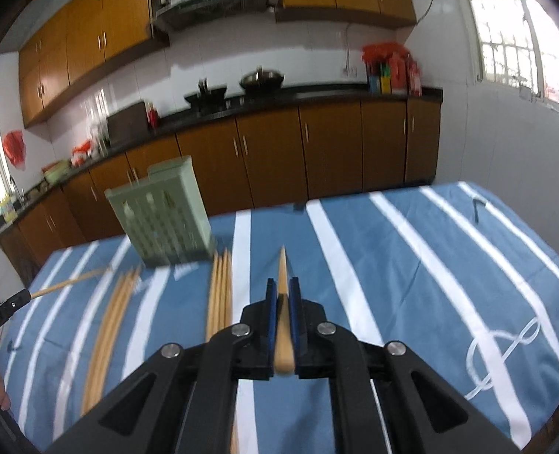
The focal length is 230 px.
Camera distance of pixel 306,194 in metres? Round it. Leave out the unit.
1.6
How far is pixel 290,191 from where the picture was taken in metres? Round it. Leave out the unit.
1.5
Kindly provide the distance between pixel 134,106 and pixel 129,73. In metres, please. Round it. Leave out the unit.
0.4
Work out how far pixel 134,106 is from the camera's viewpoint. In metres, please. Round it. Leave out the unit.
1.5
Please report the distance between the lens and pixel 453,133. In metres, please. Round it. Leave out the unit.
1.3
